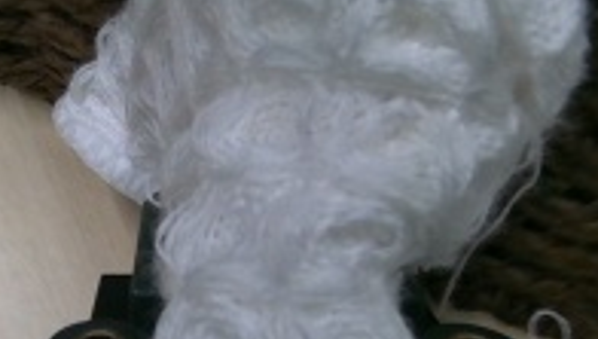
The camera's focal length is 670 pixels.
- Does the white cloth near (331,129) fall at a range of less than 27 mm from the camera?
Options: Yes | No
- No
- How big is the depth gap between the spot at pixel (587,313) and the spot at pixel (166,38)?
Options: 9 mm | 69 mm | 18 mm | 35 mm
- 35 mm
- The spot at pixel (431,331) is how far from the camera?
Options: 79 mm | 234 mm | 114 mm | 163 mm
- 79 mm
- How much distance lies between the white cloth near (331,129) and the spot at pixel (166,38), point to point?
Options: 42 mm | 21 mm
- 21 mm
